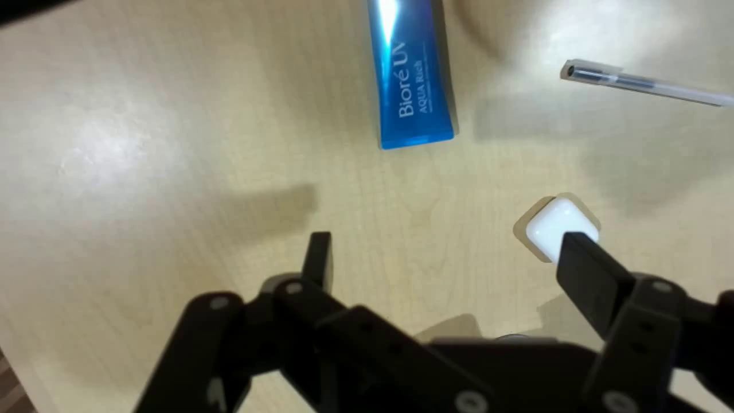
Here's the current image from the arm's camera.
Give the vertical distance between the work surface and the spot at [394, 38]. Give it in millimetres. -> 21
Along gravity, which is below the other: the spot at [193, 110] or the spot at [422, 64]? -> spot at [193, 110]
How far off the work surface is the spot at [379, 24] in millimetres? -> 19
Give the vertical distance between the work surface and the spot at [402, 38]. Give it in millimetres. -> 22
